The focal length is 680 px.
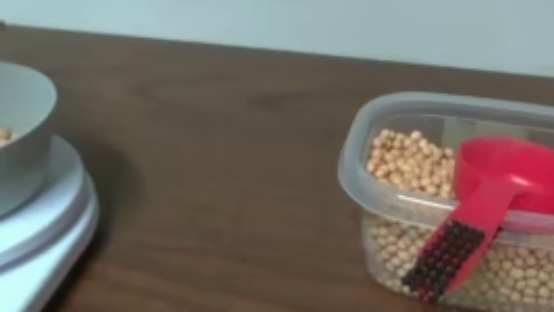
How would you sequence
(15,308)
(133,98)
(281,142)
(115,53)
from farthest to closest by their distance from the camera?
1. (115,53)
2. (133,98)
3. (281,142)
4. (15,308)

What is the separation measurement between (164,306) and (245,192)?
0.11 m

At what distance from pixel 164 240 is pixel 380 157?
5.25 inches

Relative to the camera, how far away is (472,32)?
58.1 centimetres

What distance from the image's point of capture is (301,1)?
60.1cm

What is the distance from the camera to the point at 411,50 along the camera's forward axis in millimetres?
603

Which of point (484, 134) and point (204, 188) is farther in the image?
point (204, 188)

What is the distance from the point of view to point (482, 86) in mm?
573

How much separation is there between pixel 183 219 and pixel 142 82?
197 mm

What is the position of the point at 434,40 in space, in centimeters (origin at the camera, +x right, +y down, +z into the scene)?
(14.0, -10.2, 59.3)

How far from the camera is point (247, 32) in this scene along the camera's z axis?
2.063 feet

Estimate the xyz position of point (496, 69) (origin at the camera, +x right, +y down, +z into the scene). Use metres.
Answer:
(0.197, -0.077, 0.594)

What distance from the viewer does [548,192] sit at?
1.073 ft

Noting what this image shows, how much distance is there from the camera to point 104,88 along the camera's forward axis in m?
0.56

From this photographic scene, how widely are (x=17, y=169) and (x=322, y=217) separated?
0.579 feet

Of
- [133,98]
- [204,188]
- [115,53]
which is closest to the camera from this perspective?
[204,188]

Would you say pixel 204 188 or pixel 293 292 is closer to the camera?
pixel 293 292

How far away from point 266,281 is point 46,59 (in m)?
0.35

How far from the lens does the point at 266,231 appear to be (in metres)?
0.40

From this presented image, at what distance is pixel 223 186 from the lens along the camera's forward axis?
1.442 feet

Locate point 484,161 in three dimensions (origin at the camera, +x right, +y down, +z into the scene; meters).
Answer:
(0.110, 0.003, 0.351)

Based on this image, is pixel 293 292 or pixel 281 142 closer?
pixel 293 292

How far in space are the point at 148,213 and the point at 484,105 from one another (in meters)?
0.21
